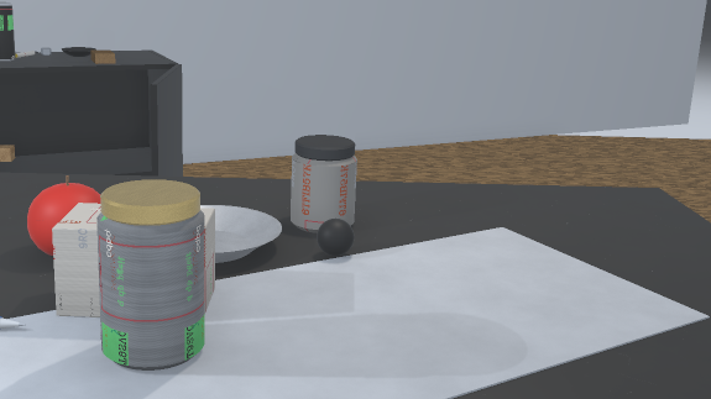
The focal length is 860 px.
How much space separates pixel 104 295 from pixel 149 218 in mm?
77

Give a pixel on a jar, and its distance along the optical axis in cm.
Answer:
(151,273), 62.9 cm

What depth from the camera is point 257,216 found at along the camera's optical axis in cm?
96.7

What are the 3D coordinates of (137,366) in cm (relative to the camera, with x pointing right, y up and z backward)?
(-16.4, -12.6, -65.0)

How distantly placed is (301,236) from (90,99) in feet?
4.84

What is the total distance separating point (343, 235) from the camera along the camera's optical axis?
0.89m

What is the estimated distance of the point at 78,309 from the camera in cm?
73.8

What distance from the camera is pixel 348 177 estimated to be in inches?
38.19

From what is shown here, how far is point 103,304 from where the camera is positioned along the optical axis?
652 mm

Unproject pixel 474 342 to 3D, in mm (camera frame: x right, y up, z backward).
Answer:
(100, -121, -730)

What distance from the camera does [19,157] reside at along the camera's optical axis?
2.21 meters

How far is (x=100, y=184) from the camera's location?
1.13 m

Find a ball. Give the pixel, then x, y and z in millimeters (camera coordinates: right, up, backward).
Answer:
(335, 237), at (-20, -39, -888)

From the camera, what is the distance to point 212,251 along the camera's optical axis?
782 millimetres

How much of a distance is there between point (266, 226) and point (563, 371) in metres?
0.38
